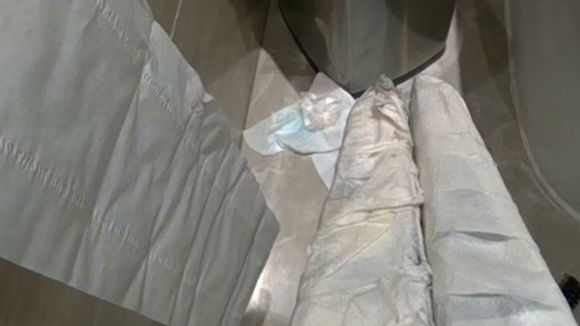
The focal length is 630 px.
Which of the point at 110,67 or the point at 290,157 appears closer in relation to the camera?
the point at 110,67

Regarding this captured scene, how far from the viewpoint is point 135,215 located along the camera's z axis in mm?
249

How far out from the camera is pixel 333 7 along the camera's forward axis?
61.6cm

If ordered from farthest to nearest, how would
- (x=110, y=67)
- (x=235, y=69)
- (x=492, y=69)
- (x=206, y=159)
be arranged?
(x=492, y=69), (x=235, y=69), (x=206, y=159), (x=110, y=67)

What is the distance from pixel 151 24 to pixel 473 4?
27.61 inches

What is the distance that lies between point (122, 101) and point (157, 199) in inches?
2.39

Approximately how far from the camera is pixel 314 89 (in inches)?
30.83

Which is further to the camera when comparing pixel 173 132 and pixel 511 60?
pixel 511 60

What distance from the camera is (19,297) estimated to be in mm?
359

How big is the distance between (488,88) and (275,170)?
29.7 centimetres

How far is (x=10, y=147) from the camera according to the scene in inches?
6.36

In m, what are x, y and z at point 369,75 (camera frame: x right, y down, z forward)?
(0.098, -0.106, 0.758)

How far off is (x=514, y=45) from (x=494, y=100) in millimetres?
81

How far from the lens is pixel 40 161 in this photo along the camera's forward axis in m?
0.175

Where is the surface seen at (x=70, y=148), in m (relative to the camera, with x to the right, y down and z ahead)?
(-0.064, -0.004, 0.190)

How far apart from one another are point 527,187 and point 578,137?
0.388 feet

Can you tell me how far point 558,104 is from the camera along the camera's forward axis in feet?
2.148

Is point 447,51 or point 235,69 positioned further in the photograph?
point 447,51

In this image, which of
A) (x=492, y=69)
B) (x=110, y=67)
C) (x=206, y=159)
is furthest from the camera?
(x=492, y=69)

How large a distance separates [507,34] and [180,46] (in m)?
0.479

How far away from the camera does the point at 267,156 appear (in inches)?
30.79

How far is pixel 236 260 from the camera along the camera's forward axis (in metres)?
0.401

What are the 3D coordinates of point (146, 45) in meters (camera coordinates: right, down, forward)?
(-0.051, -0.042, 0.230)
